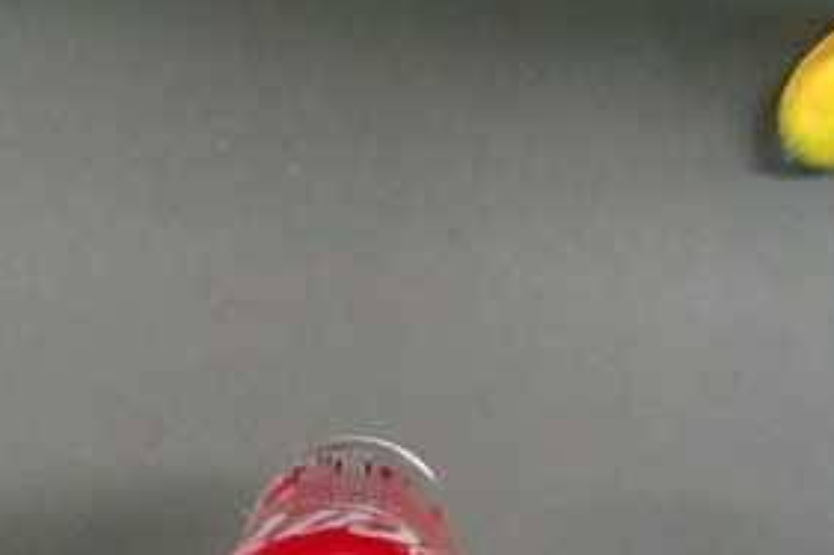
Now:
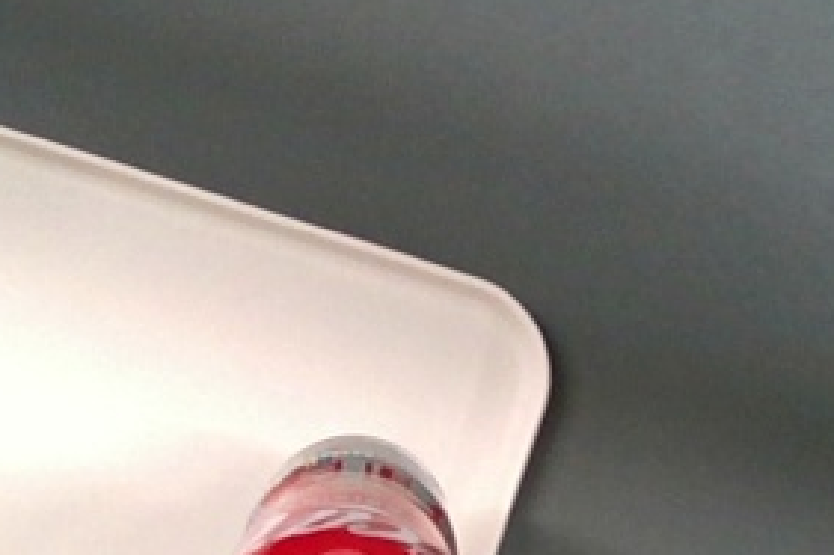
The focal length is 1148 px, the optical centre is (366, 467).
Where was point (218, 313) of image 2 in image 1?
out of view
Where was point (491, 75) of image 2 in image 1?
out of view
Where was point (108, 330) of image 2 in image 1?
out of view
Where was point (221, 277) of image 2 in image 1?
out of view
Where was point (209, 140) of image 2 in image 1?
out of view
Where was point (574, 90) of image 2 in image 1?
out of view
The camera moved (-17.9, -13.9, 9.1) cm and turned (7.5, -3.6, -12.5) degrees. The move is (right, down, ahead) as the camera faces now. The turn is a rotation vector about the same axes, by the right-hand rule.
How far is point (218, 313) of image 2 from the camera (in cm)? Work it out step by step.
In image 1: out of view, so can't triangulate
Estimated depth ~ 39.8 cm
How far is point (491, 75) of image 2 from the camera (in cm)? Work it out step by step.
In image 1: out of view, so can't triangulate
Estimated depth ~ 39.1 cm
